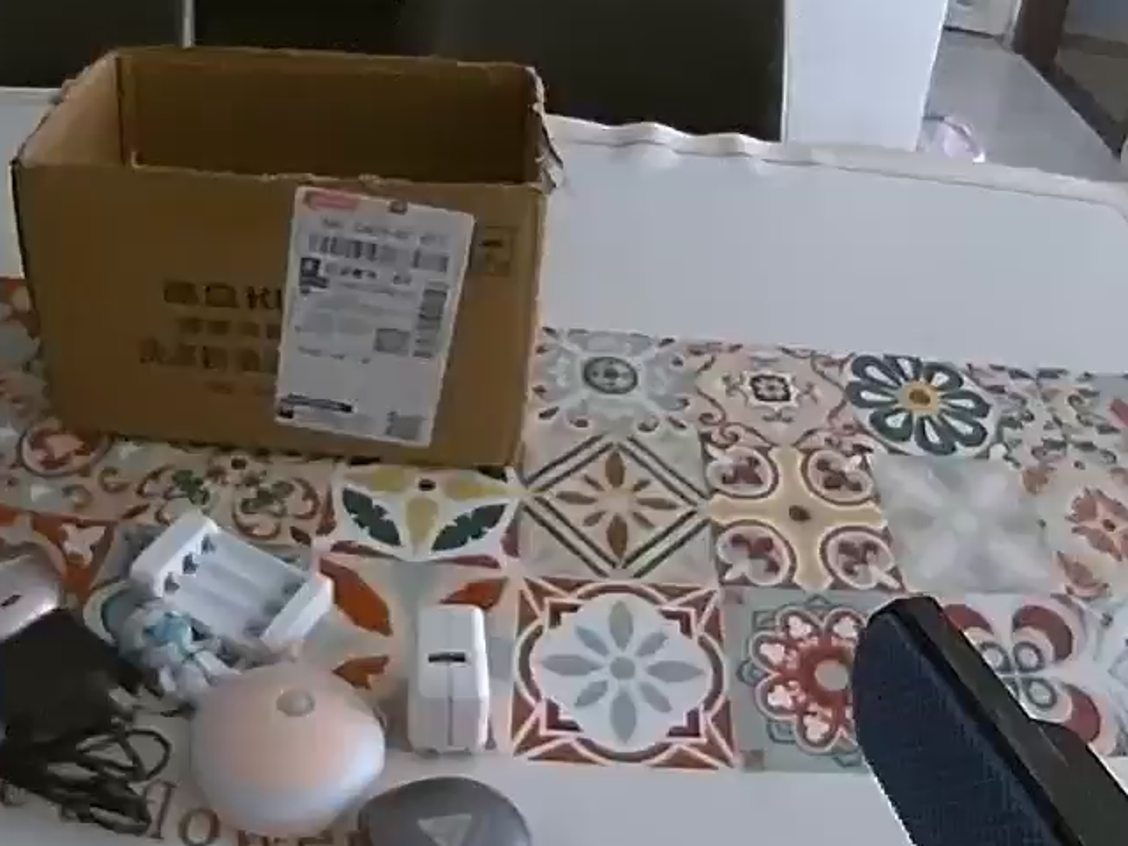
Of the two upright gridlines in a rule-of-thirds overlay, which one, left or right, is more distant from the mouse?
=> Right.
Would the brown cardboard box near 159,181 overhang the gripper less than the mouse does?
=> No.
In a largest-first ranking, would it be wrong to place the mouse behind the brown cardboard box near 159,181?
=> No.
